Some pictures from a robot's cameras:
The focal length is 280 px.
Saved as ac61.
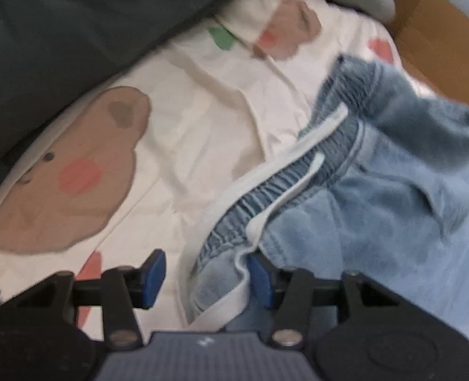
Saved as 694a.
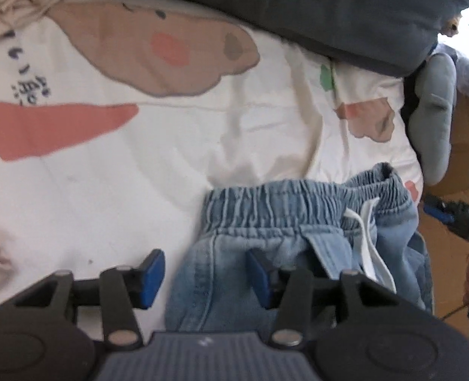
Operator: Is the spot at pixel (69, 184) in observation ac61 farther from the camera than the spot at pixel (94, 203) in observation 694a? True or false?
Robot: true
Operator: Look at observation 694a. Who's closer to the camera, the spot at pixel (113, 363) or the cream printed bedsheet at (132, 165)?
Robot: the spot at pixel (113, 363)
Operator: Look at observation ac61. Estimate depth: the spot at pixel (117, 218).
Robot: 19.4 centimeters
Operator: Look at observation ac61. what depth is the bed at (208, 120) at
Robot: 24.9 centimeters
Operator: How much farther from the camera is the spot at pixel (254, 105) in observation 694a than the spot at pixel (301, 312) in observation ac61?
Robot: 13.4 centimeters
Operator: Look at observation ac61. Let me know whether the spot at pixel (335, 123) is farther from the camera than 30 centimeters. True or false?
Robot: false
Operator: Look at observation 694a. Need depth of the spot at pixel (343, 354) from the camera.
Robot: 5.1 centimeters
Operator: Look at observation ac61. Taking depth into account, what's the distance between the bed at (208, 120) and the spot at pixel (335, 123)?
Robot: 11.8 centimeters
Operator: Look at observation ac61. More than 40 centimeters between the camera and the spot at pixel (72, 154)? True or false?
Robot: false
